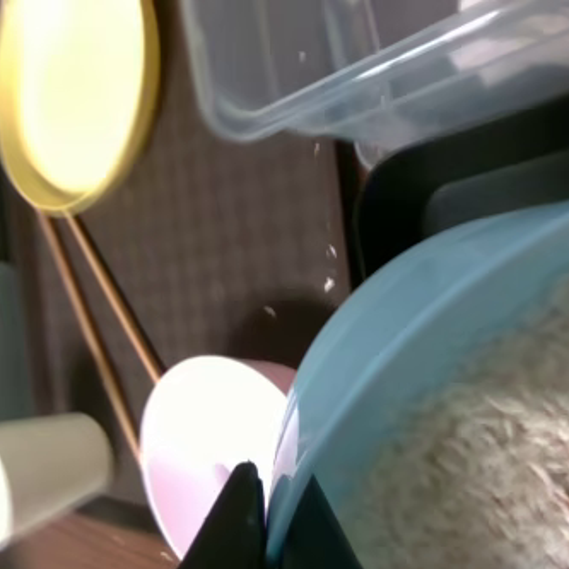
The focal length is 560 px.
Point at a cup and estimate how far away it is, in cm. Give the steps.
Position in the image: (33, 463)
Opposite edges: (24, 419), (40, 525)
Apparent size = √((40 − 24)² + (525 − 419)²) = 107 px
Real size ≈ 6.8 cm
Depth = focal length × real size ÷ apparent size = 560 × 6.8 ÷ 107 = 35.6 cm
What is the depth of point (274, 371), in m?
0.26
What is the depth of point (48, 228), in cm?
42.0
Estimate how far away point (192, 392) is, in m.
0.28
